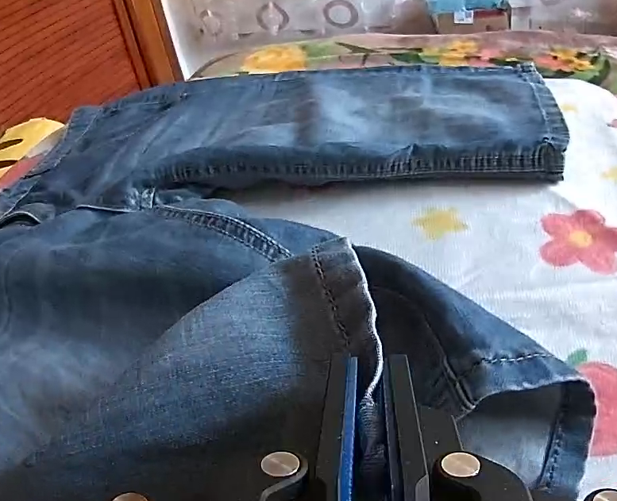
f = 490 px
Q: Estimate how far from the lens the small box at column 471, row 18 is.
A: Around 166.7 cm.
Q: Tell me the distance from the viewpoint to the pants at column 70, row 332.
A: Around 24.6 cm.
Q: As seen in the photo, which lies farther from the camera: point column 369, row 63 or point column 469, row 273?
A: Point column 369, row 63.
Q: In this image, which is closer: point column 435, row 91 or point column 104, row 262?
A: Point column 104, row 262.
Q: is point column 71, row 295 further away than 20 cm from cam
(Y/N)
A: Y.
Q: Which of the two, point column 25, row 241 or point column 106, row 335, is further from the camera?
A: Point column 25, row 241.
